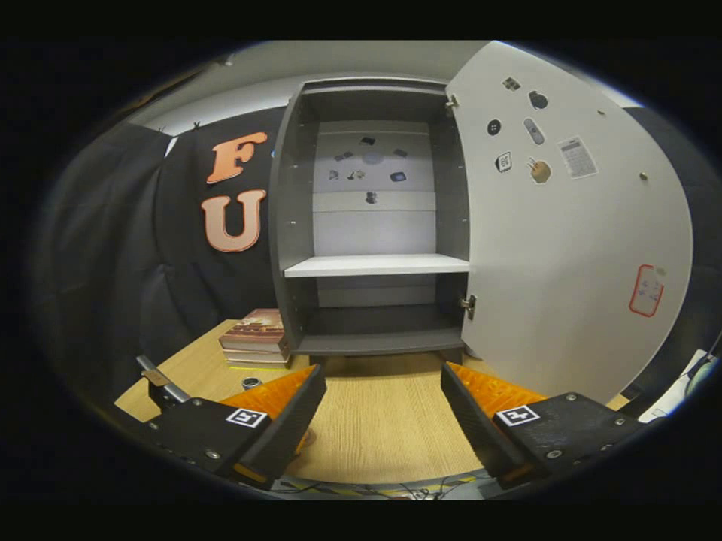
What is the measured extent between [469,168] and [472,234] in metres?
0.153

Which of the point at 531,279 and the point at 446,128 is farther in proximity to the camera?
the point at 446,128

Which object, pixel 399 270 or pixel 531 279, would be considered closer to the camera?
pixel 531 279

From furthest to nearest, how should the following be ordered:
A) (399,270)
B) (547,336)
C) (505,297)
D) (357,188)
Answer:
(357,188)
(399,270)
(505,297)
(547,336)

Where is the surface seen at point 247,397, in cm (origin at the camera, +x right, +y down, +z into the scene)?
(-5.9, 7.1, 9.5)

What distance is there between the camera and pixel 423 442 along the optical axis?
0.270 meters

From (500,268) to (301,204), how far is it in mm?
477

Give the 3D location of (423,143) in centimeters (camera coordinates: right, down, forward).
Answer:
(20.3, -49.9, 69.8)

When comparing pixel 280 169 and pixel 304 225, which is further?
pixel 304 225

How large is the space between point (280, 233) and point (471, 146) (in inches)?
16.53

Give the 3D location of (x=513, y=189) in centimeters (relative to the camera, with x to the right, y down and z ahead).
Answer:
(21.5, -13.5, 27.4)

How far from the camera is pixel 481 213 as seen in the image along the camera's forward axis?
0.380 m

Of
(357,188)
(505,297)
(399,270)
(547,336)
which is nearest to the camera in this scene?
(547,336)

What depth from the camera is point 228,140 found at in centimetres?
79.7

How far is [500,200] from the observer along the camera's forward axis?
12.34 inches

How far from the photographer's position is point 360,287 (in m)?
0.774

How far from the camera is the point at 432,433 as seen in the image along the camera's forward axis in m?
0.290

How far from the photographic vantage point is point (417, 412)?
349mm

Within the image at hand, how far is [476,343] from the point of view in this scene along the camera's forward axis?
1.385 feet

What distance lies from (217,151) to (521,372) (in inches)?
51.25

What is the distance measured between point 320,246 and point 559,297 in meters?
0.638

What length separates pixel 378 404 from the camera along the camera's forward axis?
0.382m

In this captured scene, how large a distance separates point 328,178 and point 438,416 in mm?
762
